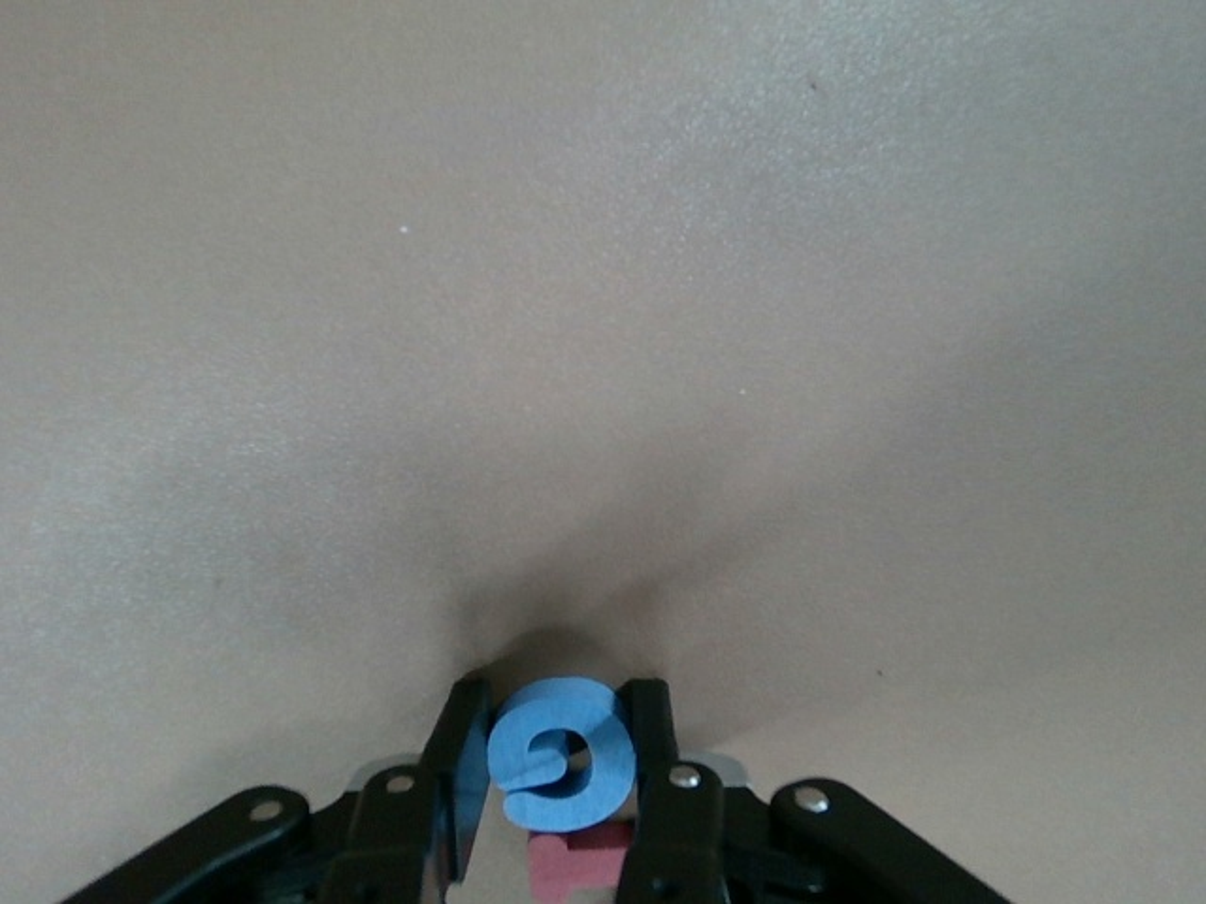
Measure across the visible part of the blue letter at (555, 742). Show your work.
Physical size ≈ 3.1 cm
Edges: (537, 683), (583, 828)
Size in pixels = √((583 - 537)² + (828 - 683)²) = 152 px
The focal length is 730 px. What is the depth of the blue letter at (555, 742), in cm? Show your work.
Depth = focal length × physical size / size in pixels = 730 × 3.1 / 152 = 14.9 cm
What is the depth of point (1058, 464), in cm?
14.7
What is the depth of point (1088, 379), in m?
0.145
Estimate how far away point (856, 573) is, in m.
0.151
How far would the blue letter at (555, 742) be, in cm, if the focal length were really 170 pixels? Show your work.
Depth = focal length × physical size / size in pixels = 170 × 3.1 / 152 = 3.5 cm
